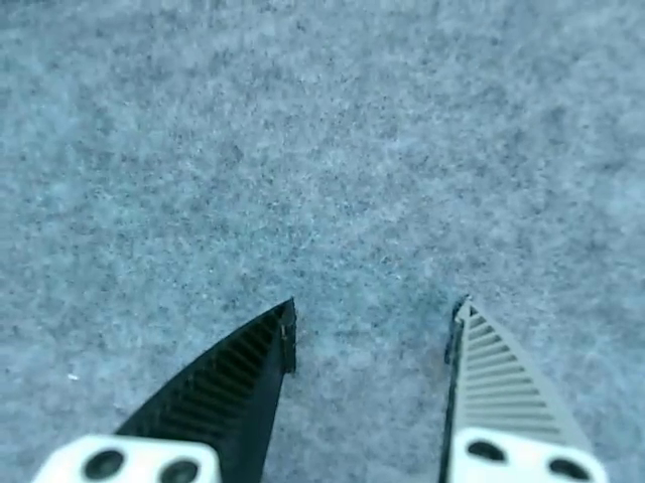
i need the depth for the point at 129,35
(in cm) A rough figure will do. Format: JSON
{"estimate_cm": 12}

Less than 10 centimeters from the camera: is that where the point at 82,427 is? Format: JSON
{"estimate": false}

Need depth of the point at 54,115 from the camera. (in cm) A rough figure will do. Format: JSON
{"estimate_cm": 12}

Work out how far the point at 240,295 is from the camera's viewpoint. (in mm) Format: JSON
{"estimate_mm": 126}

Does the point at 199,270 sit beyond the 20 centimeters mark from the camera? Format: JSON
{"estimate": false}

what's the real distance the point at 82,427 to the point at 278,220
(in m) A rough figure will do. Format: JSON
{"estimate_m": 0.09}

